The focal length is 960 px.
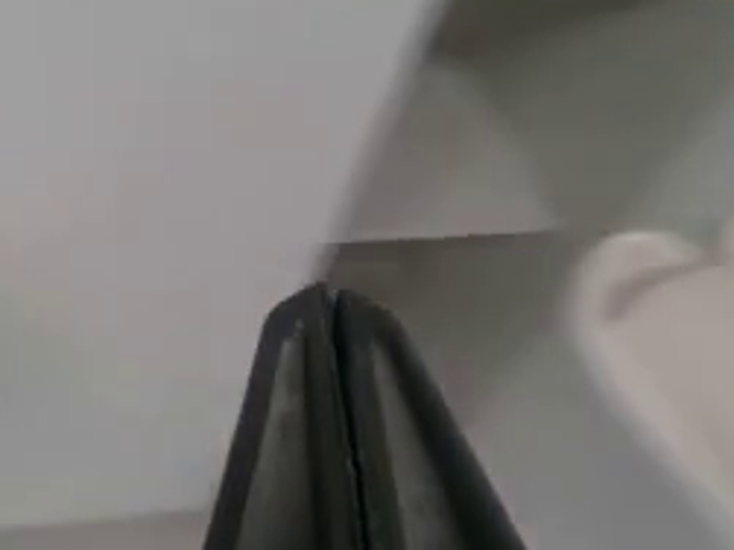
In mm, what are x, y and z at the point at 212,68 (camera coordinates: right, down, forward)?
(-69, -89, 421)

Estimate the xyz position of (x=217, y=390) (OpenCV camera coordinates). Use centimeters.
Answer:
(-9.3, 7.2, 58.3)

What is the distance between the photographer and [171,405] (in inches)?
22.56

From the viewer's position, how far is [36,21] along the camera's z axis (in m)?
0.370

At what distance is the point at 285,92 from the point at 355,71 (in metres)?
0.035

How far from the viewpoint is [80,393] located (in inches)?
20.92

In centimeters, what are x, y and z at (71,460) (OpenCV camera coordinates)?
(-18.4, 11.6, 57.1)

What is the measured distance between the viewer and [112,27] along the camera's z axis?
38.7 centimetres

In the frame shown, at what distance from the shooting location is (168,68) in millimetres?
411

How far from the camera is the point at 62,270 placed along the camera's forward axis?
18.16 inches

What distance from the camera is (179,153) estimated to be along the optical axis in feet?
1.461

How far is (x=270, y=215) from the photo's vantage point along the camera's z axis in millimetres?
497

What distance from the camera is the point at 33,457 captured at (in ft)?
1.823
